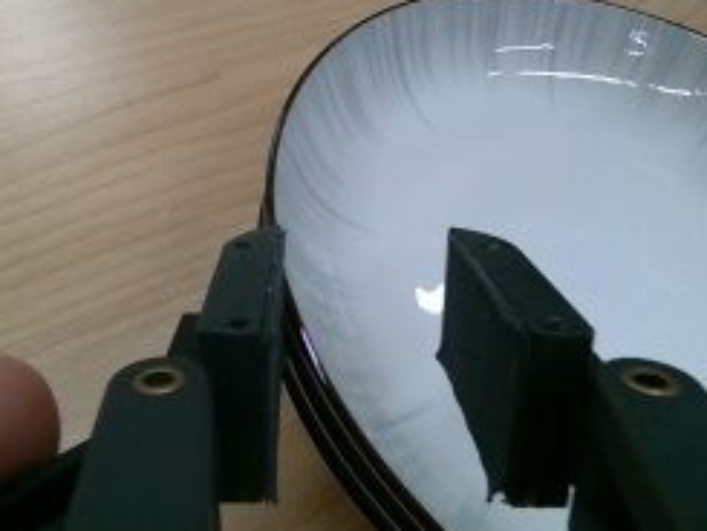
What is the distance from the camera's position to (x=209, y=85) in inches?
8.38

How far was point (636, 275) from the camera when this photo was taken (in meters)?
0.19

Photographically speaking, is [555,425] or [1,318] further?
[1,318]

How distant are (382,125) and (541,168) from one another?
0.183 feet

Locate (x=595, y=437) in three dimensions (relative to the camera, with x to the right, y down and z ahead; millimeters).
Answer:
(26, 19, 70)

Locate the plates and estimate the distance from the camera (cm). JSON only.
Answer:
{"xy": [639, 189], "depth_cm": 20.0}

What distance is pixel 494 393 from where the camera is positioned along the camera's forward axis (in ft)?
0.27

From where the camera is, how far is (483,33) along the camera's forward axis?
0.612ft

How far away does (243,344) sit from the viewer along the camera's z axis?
0.234 ft

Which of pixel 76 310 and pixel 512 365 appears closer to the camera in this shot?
pixel 512 365

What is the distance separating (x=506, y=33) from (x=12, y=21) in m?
0.17

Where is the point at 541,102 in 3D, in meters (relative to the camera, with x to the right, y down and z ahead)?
(0.058, -0.051, 0.196)

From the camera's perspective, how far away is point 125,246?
0.17 m

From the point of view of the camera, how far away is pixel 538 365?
0.245 ft

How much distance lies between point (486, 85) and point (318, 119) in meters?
0.07

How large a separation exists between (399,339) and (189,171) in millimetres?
86

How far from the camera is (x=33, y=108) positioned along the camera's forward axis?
0.622 ft

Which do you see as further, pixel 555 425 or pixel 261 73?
pixel 261 73
